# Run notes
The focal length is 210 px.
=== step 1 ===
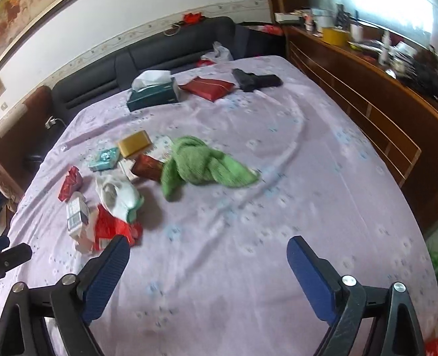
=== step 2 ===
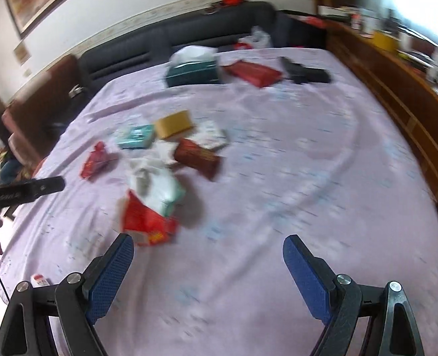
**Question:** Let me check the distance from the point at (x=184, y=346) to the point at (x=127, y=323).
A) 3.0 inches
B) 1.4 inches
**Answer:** A) 3.0 inches

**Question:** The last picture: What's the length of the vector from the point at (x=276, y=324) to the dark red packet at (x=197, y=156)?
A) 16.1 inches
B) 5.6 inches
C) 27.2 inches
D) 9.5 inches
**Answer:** D) 9.5 inches

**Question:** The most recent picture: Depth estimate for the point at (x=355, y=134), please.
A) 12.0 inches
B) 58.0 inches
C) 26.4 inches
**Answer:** A) 12.0 inches

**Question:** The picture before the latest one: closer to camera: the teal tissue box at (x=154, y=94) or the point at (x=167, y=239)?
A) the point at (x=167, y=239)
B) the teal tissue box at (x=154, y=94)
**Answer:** A) the point at (x=167, y=239)

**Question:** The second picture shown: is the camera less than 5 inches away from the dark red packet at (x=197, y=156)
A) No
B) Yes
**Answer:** A) No

